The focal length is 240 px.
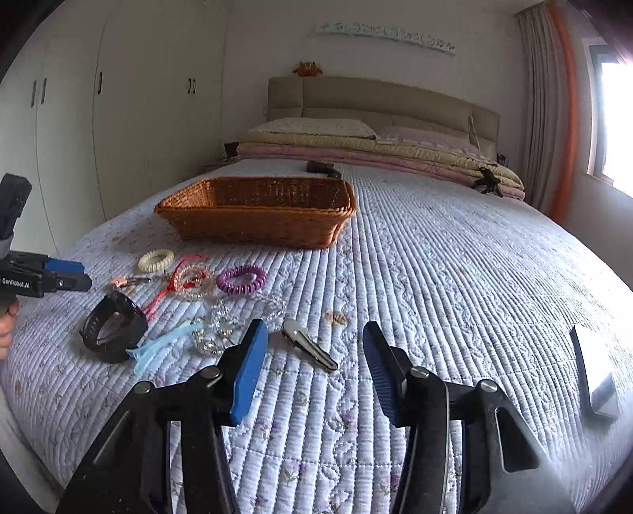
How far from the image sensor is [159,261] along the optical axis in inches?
11.08

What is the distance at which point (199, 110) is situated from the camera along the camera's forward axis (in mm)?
1489

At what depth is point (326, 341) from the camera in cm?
19.2

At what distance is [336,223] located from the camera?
28.7cm

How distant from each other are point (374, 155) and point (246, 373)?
1.259m

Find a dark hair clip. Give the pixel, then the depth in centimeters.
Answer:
(311, 350), 18.0 centimeters

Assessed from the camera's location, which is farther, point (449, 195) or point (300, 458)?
point (449, 195)

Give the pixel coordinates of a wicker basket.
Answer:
(257, 210)

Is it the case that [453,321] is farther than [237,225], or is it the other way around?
[237,225]

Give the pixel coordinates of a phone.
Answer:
[596,376]

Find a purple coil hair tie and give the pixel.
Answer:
(241, 279)

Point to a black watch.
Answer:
(113,328)

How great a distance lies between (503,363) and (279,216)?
0.286m

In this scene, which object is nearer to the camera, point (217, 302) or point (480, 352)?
point (480, 352)

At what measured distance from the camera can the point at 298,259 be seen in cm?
30.3

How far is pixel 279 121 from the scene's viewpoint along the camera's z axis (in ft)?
4.188

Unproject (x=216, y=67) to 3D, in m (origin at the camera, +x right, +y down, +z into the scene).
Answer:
(-0.856, -1.692, 1.453)

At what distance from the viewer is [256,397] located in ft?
0.478

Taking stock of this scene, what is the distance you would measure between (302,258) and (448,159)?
1211 millimetres

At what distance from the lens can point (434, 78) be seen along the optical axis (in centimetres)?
135.9

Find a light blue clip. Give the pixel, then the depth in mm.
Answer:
(150, 350), 155 mm

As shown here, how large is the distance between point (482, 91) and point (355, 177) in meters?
1.771

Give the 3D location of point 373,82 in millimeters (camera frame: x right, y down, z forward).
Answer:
(427, -1345, 1402)
